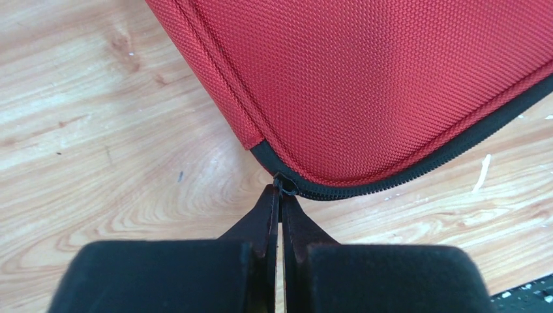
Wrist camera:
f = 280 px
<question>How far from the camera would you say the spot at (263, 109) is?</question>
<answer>approx. 0.116m</answer>
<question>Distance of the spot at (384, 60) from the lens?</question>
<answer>approx. 0.111m</answer>
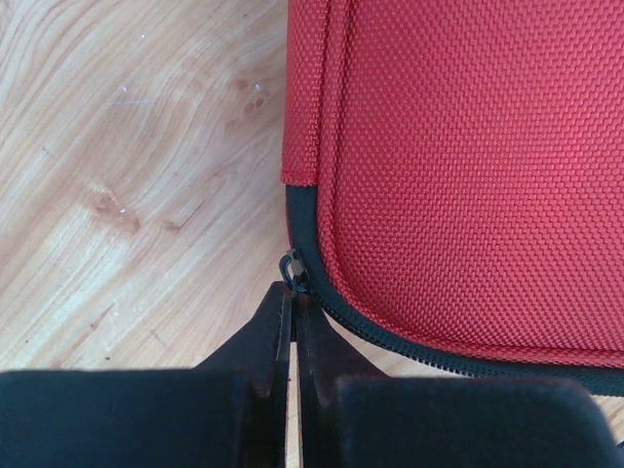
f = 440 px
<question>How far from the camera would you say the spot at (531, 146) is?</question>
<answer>approx. 0.109m</answer>
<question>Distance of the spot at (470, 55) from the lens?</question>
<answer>approx. 0.105m</answer>
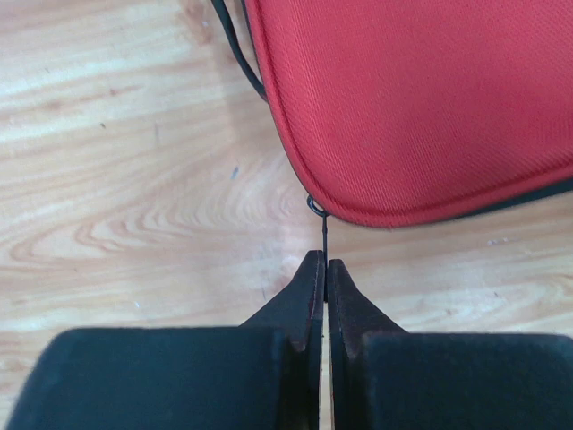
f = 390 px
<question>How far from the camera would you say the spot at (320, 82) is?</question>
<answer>approx. 0.137m</answer>
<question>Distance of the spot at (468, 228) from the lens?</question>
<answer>approx. 0.224m</answer>
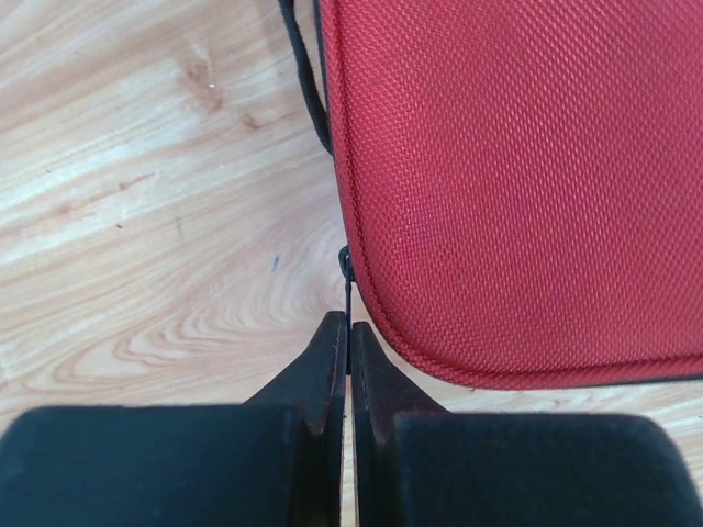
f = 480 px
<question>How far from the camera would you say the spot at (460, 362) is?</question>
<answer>approx. 0.152m</answer>
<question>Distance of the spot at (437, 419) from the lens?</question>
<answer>approx. 0.034m</answer>
